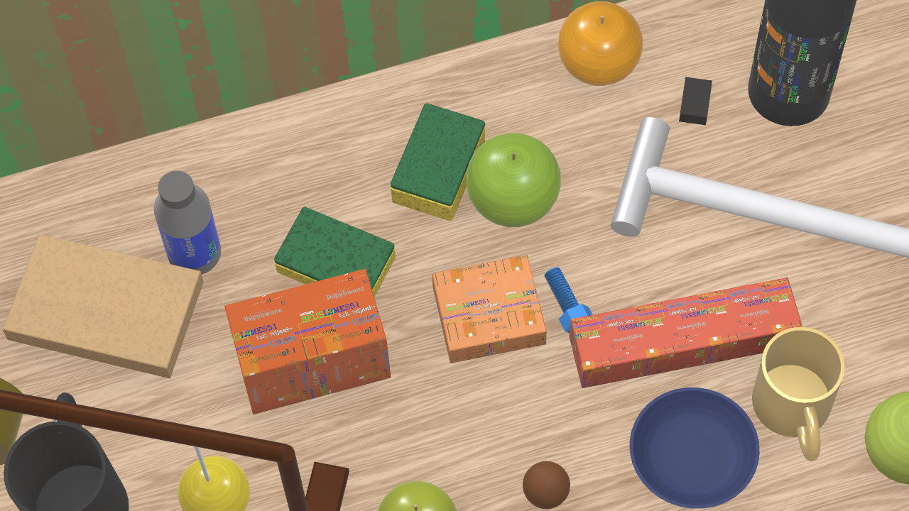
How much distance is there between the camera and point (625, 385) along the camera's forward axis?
73.78 inches

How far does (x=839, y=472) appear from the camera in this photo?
1836mm

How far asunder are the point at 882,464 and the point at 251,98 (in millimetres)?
897

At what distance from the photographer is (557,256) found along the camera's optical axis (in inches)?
75.99

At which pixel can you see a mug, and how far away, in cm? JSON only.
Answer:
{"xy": [798, 385], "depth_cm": 186.7}

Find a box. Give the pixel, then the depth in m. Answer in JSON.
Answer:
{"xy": [309, 341], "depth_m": 1.807}

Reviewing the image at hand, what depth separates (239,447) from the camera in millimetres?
1591

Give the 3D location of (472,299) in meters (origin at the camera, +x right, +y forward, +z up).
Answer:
(0.016, 1.882, -0.038)

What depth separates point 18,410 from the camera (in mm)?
1611

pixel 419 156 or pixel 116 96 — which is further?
pixel 116 96

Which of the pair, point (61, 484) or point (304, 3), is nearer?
point (61, 484)

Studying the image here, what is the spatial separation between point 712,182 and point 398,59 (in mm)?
582

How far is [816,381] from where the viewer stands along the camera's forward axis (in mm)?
1868

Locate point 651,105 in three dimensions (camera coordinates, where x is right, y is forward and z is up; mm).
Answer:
(181, 1997, 138)

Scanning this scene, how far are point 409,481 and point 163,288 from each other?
0.907 ft

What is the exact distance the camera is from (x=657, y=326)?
1.855m

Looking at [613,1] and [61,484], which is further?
[613,1]

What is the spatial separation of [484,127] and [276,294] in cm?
26.5

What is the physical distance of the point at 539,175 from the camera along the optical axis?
188.6cm
